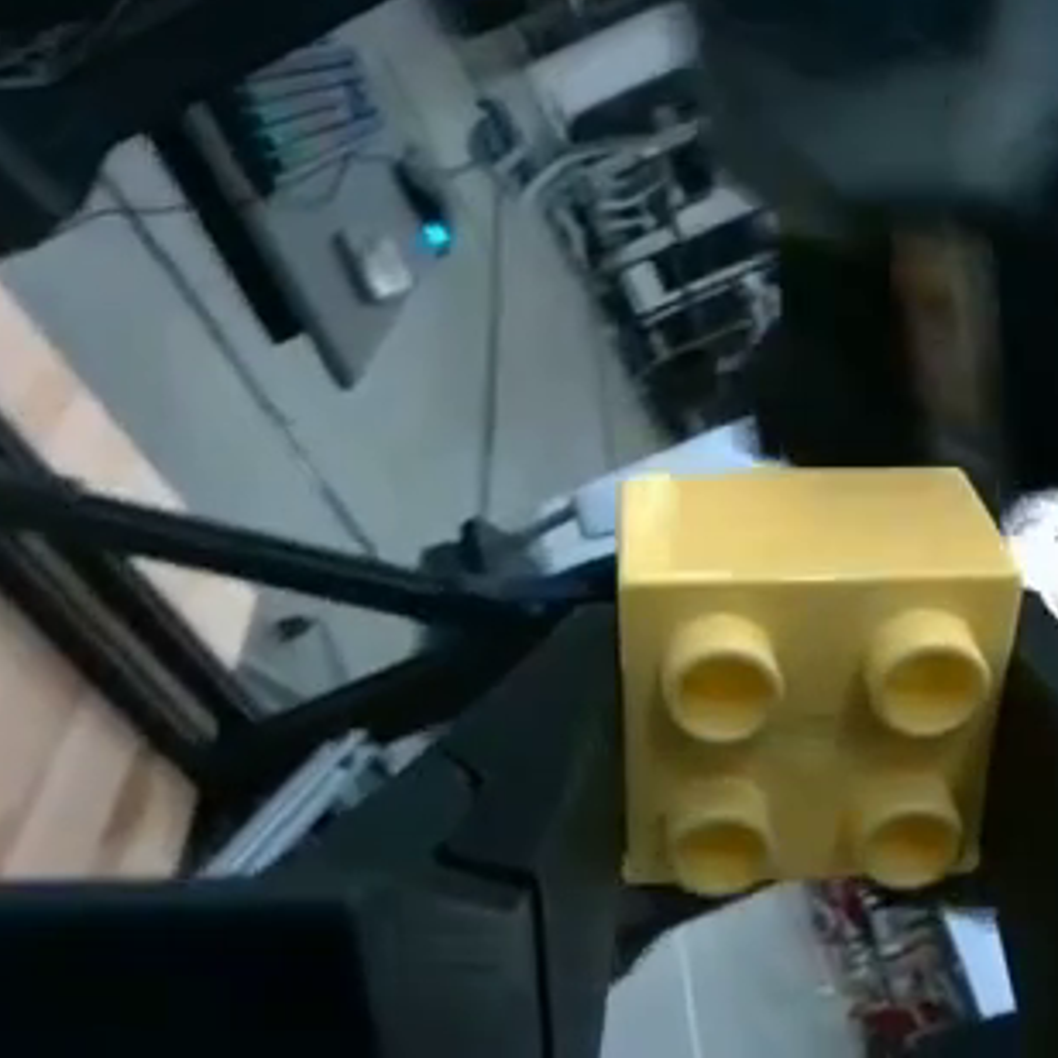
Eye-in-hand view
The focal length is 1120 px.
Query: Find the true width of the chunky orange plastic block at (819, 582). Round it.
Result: 3 cm
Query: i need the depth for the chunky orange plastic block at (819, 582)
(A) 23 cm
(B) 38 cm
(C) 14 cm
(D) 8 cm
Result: D
